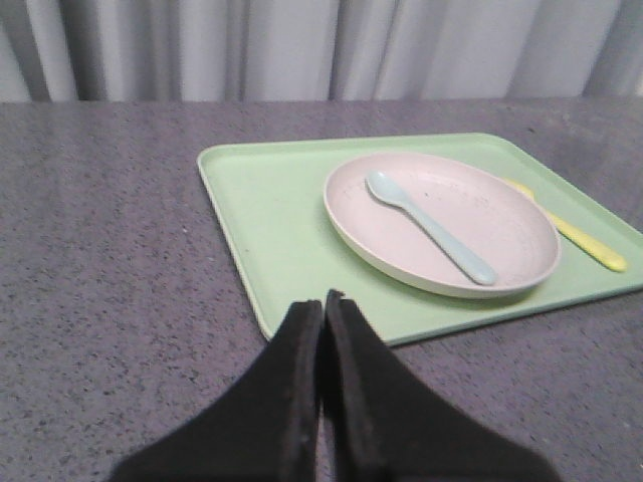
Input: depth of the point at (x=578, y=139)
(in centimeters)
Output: It's 68.2 centimeters away.
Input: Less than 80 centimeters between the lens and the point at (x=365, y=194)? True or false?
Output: True
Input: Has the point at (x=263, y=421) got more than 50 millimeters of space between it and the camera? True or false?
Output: True
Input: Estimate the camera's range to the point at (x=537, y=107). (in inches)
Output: Roughly 30.1 inches.
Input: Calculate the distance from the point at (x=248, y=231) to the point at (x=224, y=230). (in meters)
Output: The distance is about 0.028 meters.
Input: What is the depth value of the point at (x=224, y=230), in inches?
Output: It's about 14.9 inches away.
